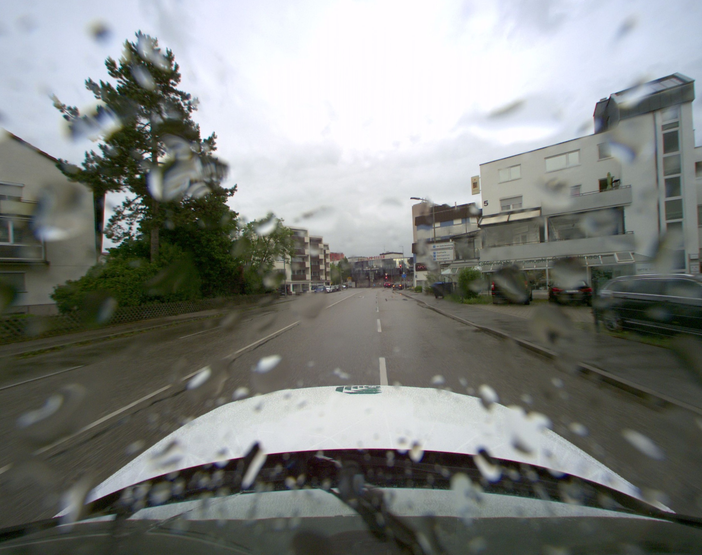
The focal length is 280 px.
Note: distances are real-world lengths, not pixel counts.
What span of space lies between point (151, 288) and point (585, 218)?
3248 cm

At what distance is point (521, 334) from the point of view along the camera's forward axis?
22.5ft

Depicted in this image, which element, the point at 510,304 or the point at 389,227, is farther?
the point at 389,227

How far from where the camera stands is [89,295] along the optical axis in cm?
1267

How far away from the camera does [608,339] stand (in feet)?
19.2

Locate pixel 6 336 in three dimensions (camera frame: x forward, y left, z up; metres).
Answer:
(9.68, 11.98, -2.02)

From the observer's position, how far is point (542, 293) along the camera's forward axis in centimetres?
2243

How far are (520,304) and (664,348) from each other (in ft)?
36.8

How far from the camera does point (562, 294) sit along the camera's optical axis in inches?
556

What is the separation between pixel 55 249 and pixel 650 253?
134 feet

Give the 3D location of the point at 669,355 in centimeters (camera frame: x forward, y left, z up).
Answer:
(453, -532, -129)

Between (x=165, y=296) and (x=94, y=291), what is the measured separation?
3272mm

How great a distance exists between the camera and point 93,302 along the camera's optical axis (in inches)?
503

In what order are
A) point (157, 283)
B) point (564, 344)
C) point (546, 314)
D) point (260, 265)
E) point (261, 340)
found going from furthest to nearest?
point (260, 265)
point (157, 283)
point (546, 314)
point (261, 340)
point (564, 344)

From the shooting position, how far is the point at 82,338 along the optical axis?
9388 millimetres

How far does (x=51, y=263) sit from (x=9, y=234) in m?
2.36

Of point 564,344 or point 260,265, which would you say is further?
point 260,265

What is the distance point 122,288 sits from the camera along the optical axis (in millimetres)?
13540

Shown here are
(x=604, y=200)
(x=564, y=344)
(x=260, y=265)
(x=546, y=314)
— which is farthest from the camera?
(x=260, y=265)

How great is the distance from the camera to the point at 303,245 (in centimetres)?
6305

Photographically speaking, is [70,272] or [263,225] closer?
[70,272]

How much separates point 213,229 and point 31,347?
12.9 metres

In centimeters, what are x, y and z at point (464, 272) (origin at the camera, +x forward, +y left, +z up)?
(1832, -754, 32)
